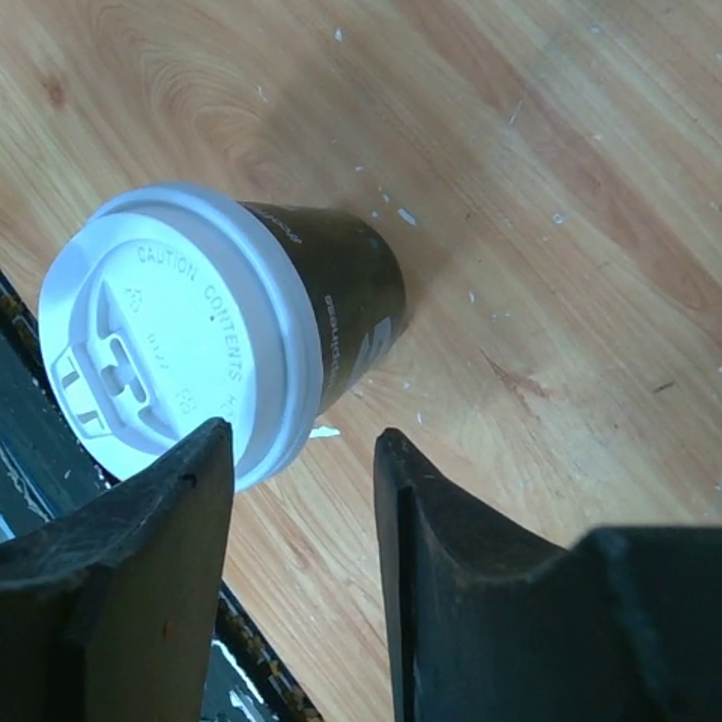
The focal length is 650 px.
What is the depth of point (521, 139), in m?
0.21
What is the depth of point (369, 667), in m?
0.31
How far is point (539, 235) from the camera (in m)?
0.22
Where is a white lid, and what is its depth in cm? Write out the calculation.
Position in the image: (176, 319)
Endpoints: (114, 200), (246, 486)
Apparent span = sqrt((246 - 114)^2 + (486 - 200)^2) = 315 px
Physical span: about 8.5 cm
Depth = focal length * physical span / apparent span = 650 * 8.5 / 315 = 17.5 cm
